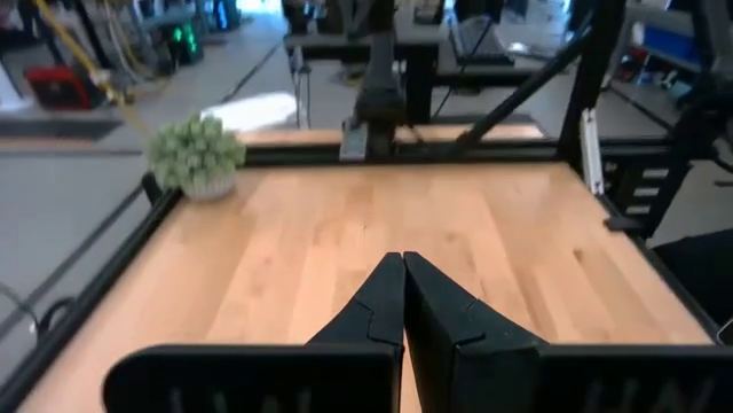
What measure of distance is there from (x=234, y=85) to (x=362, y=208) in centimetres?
366.8

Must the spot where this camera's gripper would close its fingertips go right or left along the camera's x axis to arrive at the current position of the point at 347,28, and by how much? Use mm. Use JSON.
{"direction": "left", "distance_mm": 32}

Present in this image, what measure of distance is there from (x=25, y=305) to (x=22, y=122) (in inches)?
102.74

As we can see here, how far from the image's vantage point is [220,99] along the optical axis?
3.458 m

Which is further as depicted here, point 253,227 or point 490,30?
point 490,30

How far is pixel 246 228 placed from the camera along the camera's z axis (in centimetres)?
58.9

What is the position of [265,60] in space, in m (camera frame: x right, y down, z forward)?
(-1.184, -1.703, 4.207)

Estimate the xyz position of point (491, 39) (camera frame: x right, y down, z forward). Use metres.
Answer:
(0.382, -0.529, 1.146)

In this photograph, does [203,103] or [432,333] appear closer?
[432,333]

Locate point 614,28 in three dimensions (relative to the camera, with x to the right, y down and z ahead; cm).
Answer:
(39.4, -29.1, 58.8)

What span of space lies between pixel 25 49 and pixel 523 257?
5.104 m

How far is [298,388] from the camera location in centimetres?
3.6

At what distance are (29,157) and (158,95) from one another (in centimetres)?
126.1

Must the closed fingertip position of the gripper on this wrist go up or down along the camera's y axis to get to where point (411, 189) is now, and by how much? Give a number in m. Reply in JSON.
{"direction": "up", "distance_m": 0.055}

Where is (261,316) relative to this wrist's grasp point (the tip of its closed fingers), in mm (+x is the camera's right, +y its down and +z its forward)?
(-141, 110, 341)

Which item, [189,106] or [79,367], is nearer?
[79,367]

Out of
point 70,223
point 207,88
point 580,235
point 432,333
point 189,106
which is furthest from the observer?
point 207,88

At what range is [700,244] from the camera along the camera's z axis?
0.512 m

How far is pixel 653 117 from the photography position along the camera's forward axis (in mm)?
2901

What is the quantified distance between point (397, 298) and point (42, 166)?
3.392 m

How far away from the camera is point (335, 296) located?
0.472 metres

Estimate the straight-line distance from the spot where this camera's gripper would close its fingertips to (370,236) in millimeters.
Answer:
453

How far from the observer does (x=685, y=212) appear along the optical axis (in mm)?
1962

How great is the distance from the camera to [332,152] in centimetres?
75.8

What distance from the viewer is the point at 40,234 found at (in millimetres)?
1956

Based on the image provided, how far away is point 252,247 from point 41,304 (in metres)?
1.615

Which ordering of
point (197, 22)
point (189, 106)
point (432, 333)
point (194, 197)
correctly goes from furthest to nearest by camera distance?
point (197, 22), point (189, 106), point (194, 197), point (432, 333)
